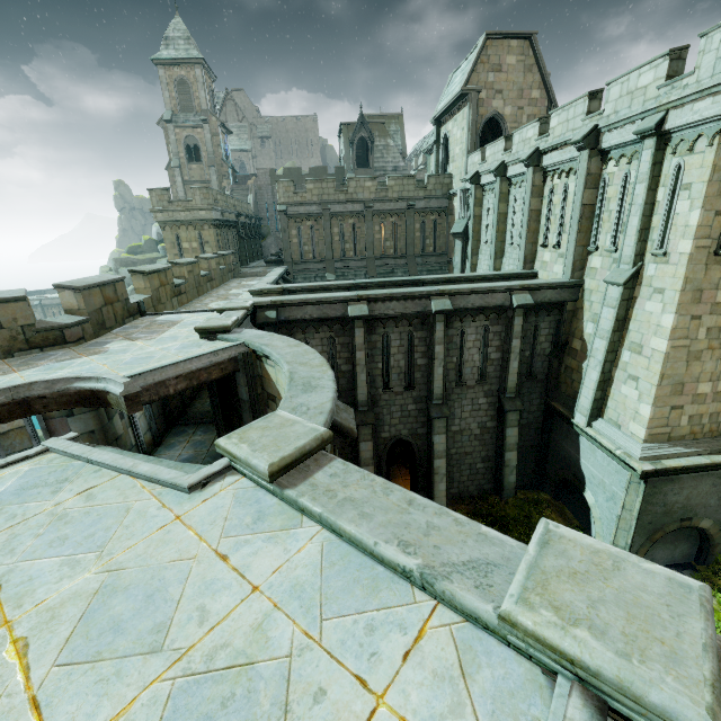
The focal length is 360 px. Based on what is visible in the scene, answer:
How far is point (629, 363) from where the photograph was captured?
1230 centimetres

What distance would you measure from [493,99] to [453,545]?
28.7 metres

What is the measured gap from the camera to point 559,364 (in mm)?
15727

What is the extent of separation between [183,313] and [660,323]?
15726 millimetres

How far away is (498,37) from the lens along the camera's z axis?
22062mm

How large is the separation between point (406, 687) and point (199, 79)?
184ft

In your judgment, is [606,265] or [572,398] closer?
[606,265]

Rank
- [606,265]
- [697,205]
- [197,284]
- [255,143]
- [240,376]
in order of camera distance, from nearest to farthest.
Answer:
[240,376]
[697,205]
[606,265]
[197,284]
[255,143]

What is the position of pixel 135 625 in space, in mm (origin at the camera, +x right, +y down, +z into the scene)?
(-1566, 1848, 2512)

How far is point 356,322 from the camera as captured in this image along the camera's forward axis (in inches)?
546

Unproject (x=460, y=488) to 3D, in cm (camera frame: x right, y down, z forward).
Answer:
(475, 609, 1717)

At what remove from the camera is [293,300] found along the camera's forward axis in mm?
13414

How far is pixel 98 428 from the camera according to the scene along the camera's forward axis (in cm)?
1020

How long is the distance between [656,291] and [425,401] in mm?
8804

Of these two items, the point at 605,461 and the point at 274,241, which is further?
the point at 274,241

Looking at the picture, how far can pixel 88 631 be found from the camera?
249 cm

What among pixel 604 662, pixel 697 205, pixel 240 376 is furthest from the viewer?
pixel 697 205

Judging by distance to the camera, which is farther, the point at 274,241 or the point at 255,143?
the point at 255,143

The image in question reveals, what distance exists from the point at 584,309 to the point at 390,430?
9343 millimetres

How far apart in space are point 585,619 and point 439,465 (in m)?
14.3

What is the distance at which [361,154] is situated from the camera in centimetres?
5019

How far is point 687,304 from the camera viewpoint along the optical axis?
35.0 feet

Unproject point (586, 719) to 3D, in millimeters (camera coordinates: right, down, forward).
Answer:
(1164, 1850, 1858)
